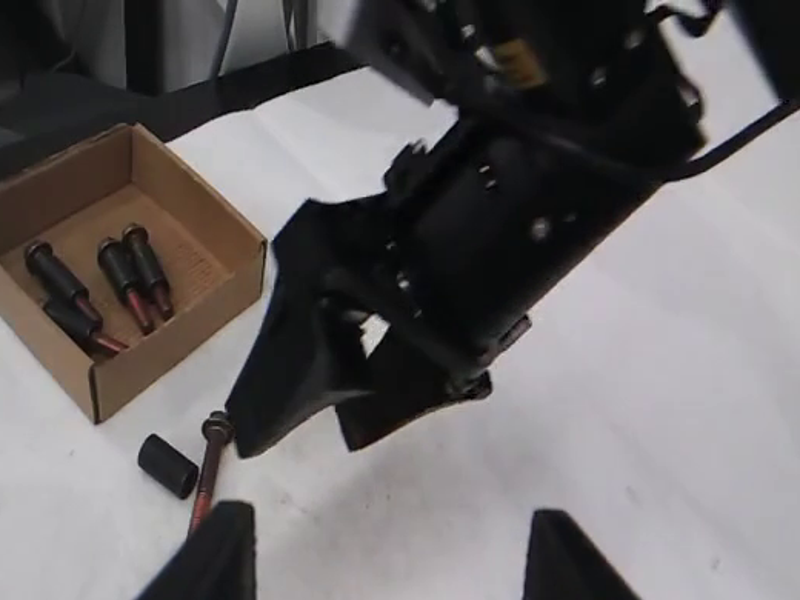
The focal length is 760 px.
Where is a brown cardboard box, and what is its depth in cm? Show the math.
Location: (119, 177)
Edge pixels: (36, 166), (194, 348)
Size in the image = sqrt((194 - 36)**2 + (348 - 166)**2) = 241 px
Actual size ~ 14.8 cm
Distance = focal length * actual size / size in the image = 760 * 14.8 / 241 = 46.7 cm
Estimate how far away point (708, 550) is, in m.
0.416
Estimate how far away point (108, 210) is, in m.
0.491
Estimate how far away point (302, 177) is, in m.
0.548
